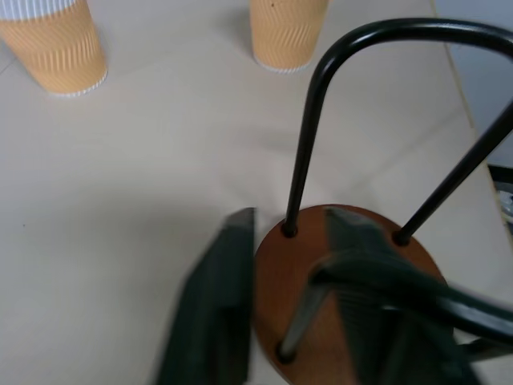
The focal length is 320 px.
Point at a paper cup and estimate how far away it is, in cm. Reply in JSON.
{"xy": [285, 26], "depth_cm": 23.9}
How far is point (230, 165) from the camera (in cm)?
22.1
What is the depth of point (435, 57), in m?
0.299
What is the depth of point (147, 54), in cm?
28.7
